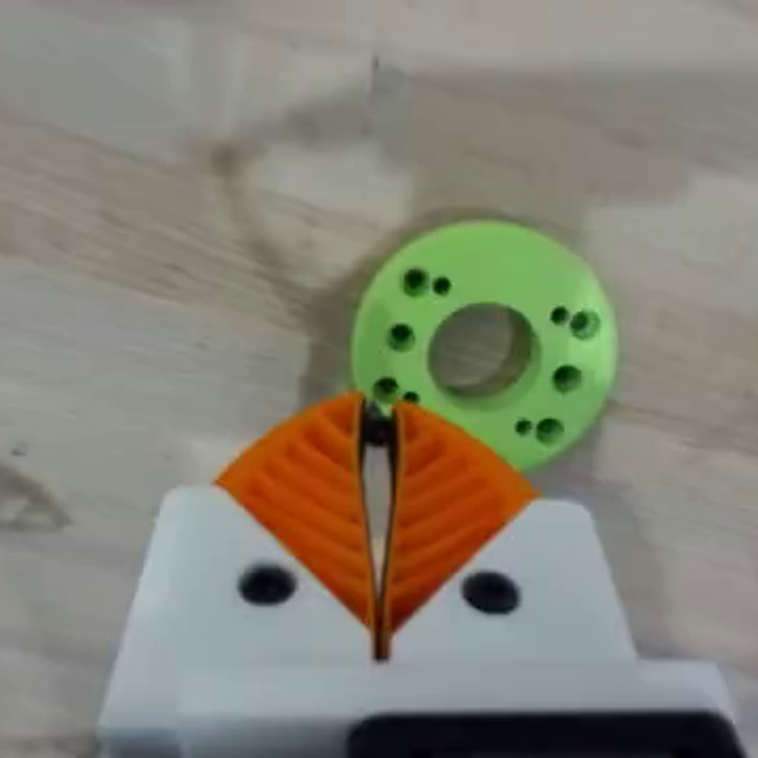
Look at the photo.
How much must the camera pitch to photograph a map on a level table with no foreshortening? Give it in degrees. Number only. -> 16
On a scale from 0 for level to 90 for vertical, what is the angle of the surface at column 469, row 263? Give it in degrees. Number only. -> 17
